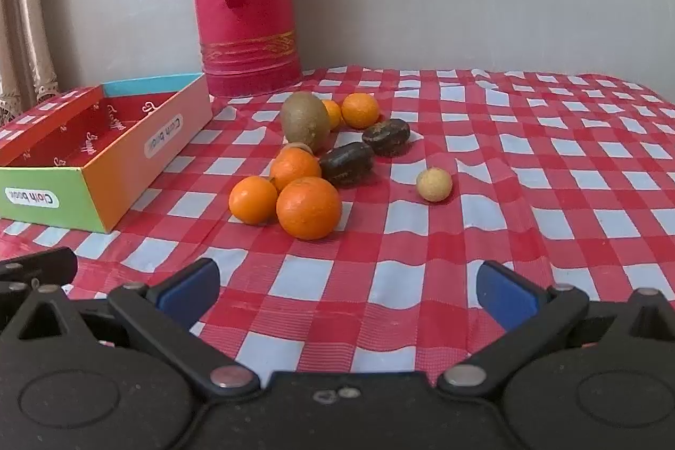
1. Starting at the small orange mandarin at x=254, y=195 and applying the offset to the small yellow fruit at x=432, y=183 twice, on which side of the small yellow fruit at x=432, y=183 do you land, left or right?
right
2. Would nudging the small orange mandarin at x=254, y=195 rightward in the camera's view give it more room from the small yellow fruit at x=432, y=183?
no
